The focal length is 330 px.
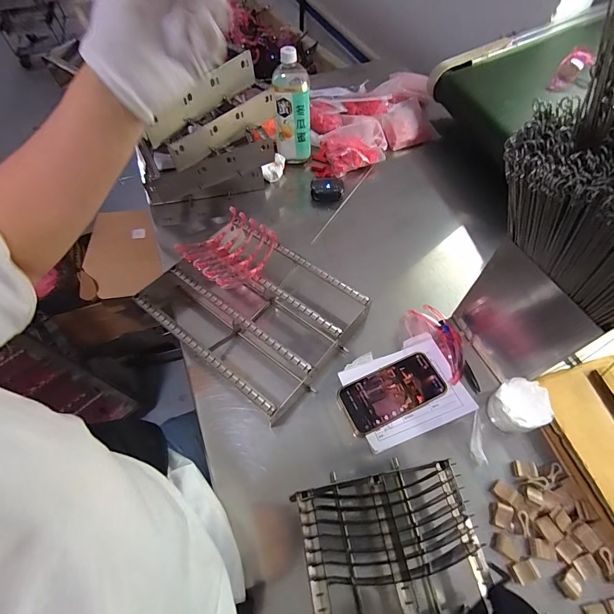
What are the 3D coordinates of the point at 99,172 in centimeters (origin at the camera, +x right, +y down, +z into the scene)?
(-20.4, -13.1, 32.8)

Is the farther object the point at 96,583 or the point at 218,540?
the point at 218,540

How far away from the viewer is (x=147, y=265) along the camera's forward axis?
2.778 feet

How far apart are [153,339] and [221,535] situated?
2.935ft

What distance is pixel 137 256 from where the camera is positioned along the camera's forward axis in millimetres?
879

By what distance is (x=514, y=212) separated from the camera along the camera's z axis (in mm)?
392

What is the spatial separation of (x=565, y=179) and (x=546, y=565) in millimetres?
455

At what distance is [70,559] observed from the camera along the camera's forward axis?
18.6cm

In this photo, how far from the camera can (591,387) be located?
1.593 feet

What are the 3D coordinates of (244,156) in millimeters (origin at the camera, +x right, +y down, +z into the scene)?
(-128, -309, 685)

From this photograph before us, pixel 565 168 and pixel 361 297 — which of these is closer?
pixel 565 168

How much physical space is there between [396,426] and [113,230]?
0.930 meters

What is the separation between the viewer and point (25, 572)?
170mm

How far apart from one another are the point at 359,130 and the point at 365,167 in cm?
10.6

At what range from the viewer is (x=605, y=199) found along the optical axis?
28.9 centimetres

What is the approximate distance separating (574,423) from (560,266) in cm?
24.5

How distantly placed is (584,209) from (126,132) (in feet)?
1.416

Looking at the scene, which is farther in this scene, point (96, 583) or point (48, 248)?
point (48, 248)

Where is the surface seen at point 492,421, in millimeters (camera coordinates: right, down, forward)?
(284, 176, 510)

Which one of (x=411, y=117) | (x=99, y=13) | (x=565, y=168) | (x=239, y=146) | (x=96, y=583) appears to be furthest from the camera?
(x=411, y=117)

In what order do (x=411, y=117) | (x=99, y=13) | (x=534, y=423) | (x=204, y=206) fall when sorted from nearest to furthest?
1. (x=99, y=13)
2. (x=534, y=423)
3. (x=204, y=206)
4. (x=411, y=117)

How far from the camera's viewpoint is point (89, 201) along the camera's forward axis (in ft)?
1.125

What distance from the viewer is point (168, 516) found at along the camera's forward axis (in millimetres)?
284
